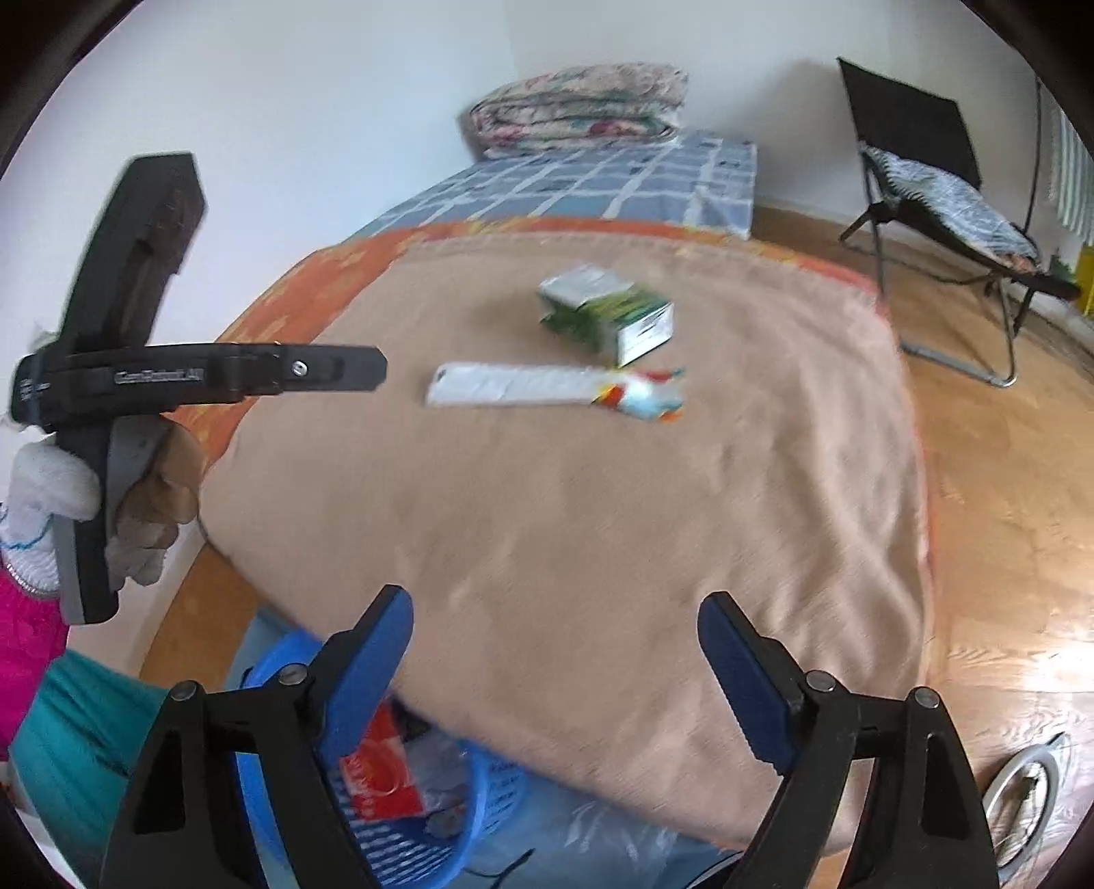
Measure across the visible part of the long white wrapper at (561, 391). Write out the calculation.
Real size ≈ 20.7 cm
Endpoints: (428, 386), (683, 396)
Size in the image = √((683 − 428)² + (396 − 386)²) = 255 px
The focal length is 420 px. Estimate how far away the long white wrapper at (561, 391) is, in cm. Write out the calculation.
Depth = focal length × real size / size in the image = 420 × 20.7 / 255 = 34.1 cm
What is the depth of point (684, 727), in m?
0.18
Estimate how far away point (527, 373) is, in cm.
32.8
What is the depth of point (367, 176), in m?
0.89
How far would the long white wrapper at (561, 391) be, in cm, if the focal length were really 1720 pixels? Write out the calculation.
Depth = focal length × real size / size in the image = 1720 × 20.7 / 255 = 139.6 cm
